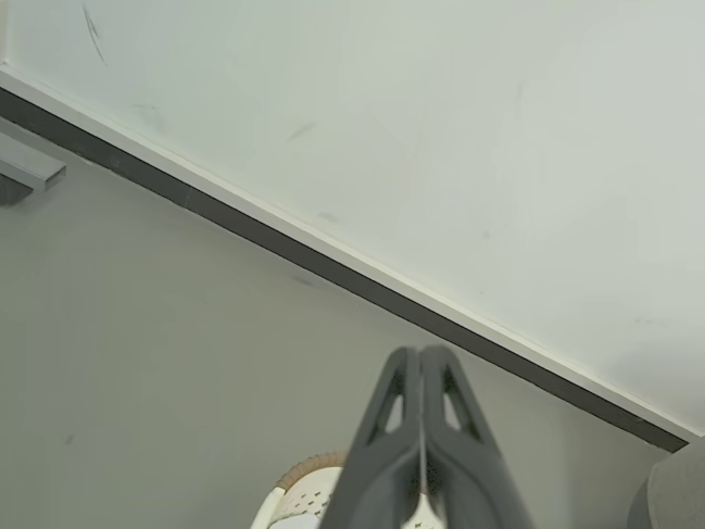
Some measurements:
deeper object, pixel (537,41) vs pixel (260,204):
pixel (260,204)
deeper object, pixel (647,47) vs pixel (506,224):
pixel (506,224)
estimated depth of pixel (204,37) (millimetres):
670
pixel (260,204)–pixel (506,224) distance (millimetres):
344
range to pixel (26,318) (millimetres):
585
